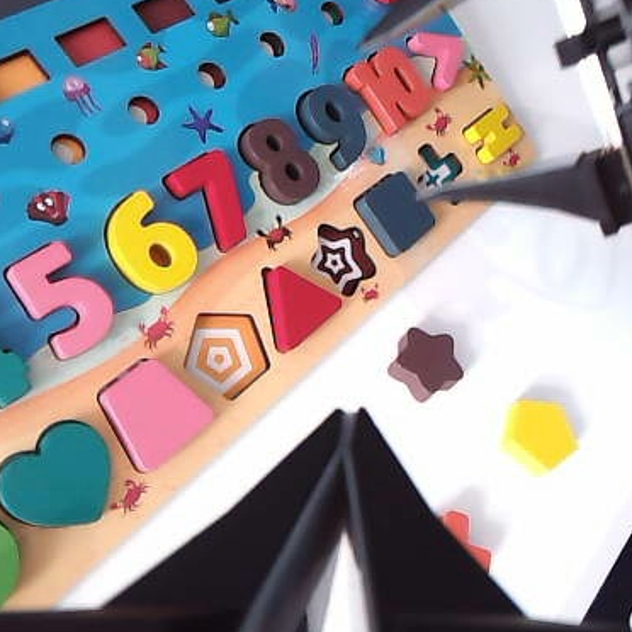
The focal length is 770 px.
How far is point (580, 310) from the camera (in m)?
0.452
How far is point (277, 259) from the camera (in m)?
0.362
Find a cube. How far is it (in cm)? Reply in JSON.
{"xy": [395, 214], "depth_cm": 40.2}
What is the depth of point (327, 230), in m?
0.383
